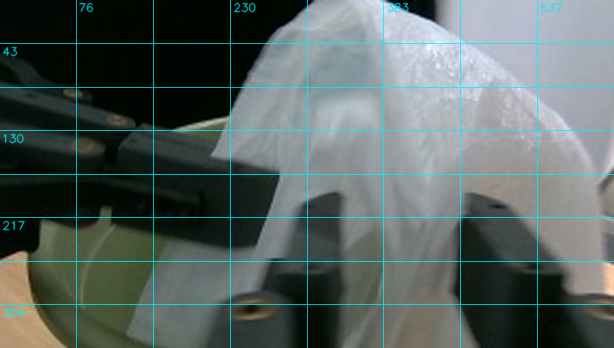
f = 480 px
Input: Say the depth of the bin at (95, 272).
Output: 0.23 m from the camera.
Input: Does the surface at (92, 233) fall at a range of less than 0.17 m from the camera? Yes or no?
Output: no
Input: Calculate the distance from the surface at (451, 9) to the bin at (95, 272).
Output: It's about 1.81 m.
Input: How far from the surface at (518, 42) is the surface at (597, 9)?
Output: The distance is about 0.27 m.
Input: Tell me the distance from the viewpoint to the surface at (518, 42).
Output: The depth is 1.65 m.
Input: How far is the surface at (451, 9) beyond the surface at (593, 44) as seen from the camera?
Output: 0.29 m, approximately.
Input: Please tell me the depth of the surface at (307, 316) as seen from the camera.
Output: Estimated at 0.08 m.
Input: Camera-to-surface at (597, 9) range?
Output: About 1.45 m from the camera.
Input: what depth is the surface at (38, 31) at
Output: I'd estimate 1.09 m.
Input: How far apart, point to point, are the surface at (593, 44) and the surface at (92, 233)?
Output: Around 1.70 m.
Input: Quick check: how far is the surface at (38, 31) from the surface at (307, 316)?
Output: The distance is about 1.21 m.
